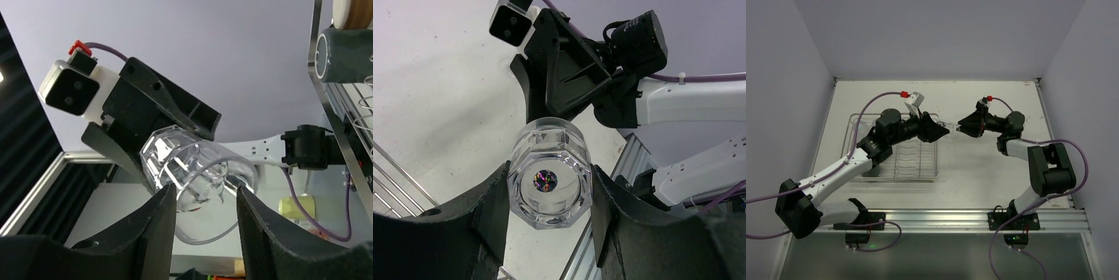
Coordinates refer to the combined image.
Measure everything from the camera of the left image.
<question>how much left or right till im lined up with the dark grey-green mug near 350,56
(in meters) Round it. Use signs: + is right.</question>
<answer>0.21</answer>
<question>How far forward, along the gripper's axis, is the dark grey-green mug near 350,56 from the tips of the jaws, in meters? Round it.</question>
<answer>0.28</answer>
